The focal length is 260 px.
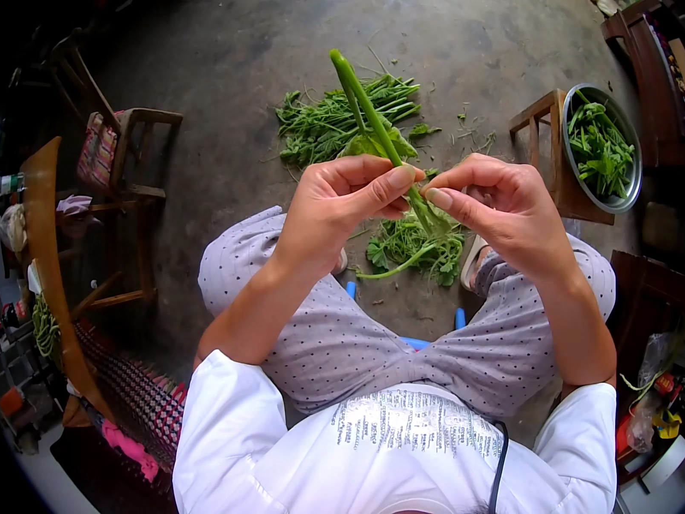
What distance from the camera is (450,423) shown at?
0.735 feet

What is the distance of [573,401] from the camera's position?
0.18 meters

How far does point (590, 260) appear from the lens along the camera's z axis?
0.22 m

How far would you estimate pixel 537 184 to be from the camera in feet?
0.44

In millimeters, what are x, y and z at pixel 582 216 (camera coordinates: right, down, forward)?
(486, -86, 365)

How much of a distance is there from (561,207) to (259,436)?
1.966 feet

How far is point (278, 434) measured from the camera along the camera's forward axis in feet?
0.73

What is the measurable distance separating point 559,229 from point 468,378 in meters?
0.32

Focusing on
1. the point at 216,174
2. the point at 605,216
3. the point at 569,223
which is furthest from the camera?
the point at 216,174

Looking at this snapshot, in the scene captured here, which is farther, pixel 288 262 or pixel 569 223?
pixel 569 223

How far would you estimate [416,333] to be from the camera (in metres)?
0.79

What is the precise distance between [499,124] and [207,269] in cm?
80.9

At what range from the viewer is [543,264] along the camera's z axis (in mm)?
139

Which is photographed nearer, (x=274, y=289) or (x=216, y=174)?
(x=274, y=289)

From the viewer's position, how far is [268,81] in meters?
0.68

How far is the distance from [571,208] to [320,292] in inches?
20.17

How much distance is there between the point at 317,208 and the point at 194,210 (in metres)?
0.83

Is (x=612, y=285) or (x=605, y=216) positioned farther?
(x=605, y=216)

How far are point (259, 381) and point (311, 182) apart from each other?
22.8cm

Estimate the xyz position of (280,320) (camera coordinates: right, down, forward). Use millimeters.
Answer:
(-65, 65, 263)

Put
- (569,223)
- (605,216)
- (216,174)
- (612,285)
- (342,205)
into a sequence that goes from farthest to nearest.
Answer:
(216,174), (569,223), (605,216), (612,285), (342,205)

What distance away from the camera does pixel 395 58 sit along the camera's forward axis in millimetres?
601

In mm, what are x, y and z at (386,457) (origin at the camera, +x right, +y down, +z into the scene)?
(38, 194, 199)
